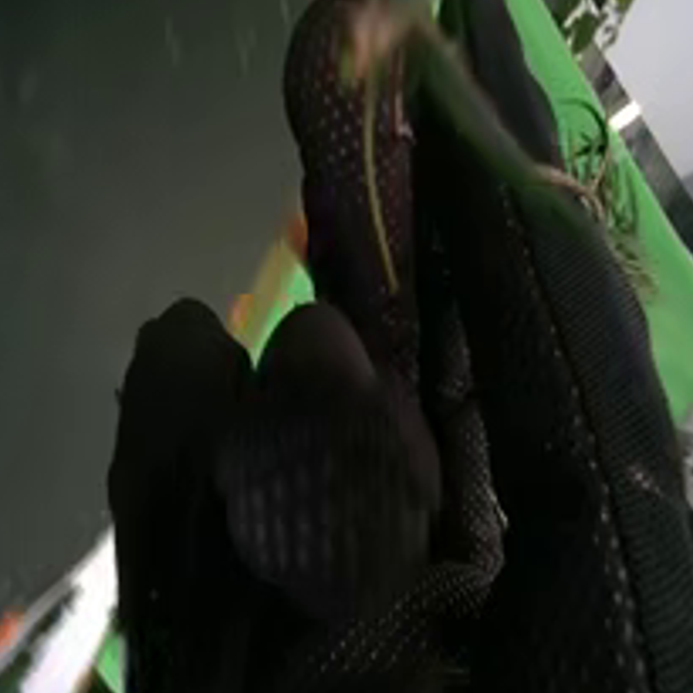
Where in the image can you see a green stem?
[485,126]

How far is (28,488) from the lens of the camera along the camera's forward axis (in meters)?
0.15

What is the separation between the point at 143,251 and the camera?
0.513 feet

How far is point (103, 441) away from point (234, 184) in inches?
3.96

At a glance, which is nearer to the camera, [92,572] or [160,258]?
[160,258]

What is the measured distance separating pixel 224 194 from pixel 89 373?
7.7cm

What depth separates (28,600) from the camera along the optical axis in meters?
0.19

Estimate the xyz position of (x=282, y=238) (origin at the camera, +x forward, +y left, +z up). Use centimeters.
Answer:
(33.0, 5.6, 5.3)

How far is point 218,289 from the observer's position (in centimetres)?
24.2

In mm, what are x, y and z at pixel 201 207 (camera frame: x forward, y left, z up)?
(180, 70, 37)

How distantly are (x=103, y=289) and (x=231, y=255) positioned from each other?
0.10 metres

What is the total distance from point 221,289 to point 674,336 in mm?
1503

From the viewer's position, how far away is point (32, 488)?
15.5cm

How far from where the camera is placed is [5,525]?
0.484 ft

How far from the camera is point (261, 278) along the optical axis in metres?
0.33

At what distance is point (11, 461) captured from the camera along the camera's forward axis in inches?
5.51
